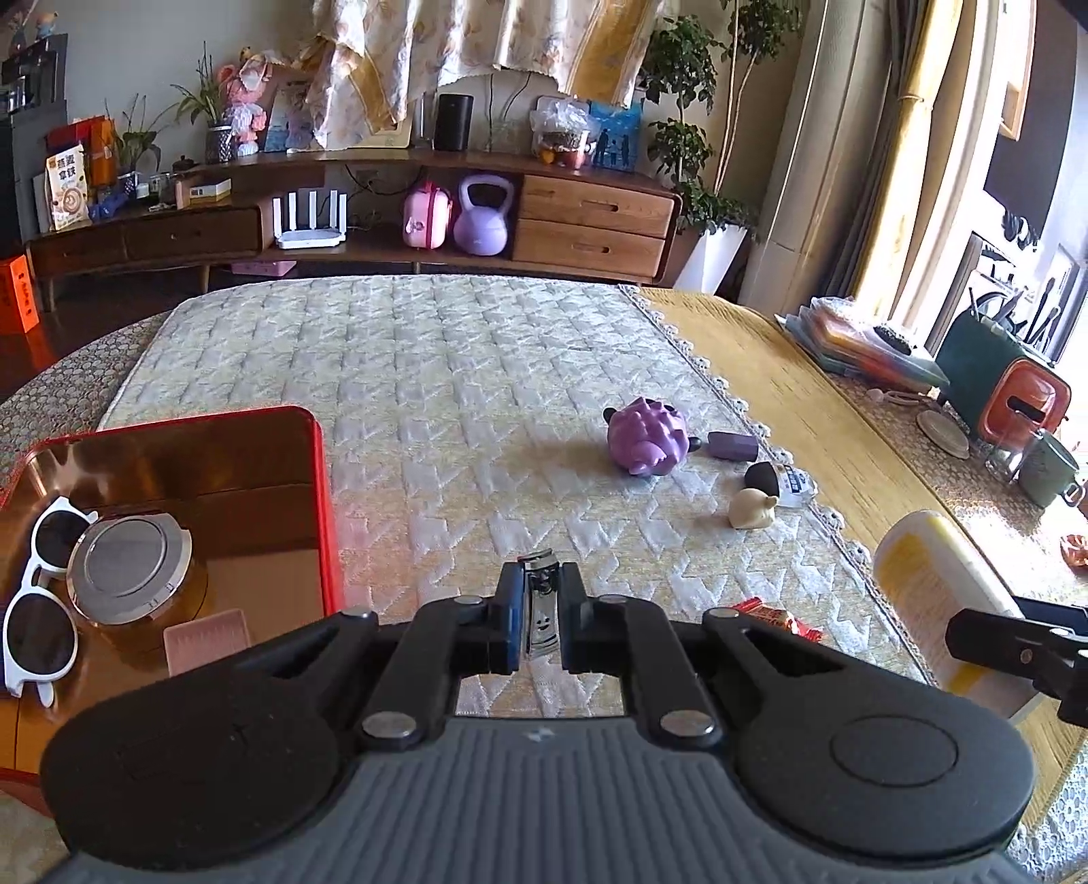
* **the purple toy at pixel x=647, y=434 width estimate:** 2.0 inches.
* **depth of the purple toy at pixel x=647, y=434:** 11.9 inches.
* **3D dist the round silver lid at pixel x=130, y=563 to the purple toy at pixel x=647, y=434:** 11.4 inches.
